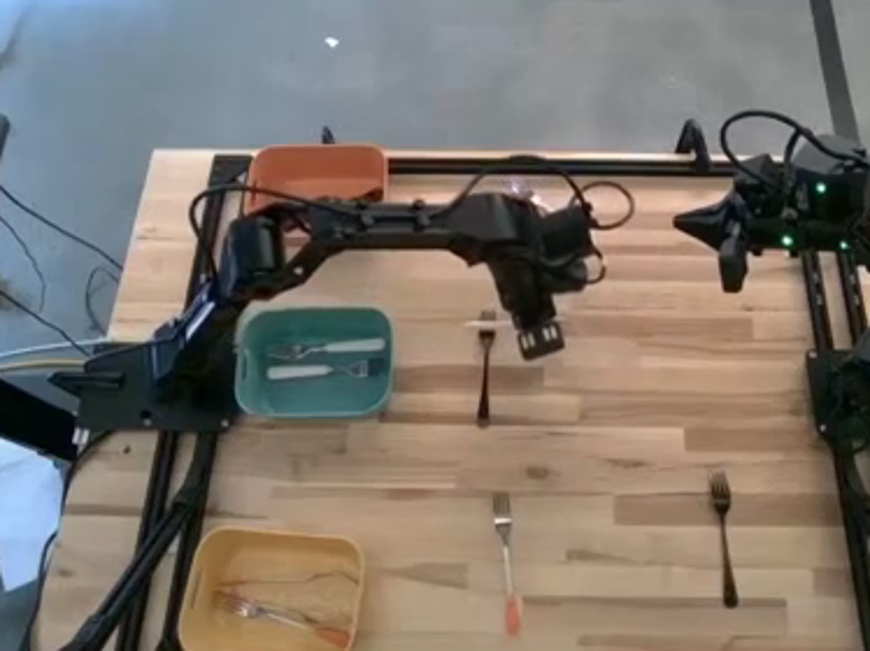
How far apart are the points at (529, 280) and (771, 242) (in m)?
0.285
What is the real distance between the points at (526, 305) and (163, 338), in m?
0.453
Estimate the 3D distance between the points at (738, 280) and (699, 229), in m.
0.099
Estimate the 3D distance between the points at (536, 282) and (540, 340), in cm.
7.3
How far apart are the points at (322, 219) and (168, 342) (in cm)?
31.9
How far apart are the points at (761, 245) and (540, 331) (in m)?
0.282
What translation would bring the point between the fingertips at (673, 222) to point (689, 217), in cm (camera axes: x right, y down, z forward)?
1.5, -0.4, -1.8
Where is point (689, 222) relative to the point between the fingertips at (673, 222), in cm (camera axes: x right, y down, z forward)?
1.4, 0.2, -2.4
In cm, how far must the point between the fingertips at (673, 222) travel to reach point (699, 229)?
3.7
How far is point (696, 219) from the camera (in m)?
0.871
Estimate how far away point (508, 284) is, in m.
0.915
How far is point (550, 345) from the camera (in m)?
0.920
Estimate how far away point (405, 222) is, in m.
0.771
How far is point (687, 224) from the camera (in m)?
0.881
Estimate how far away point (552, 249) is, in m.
0.872
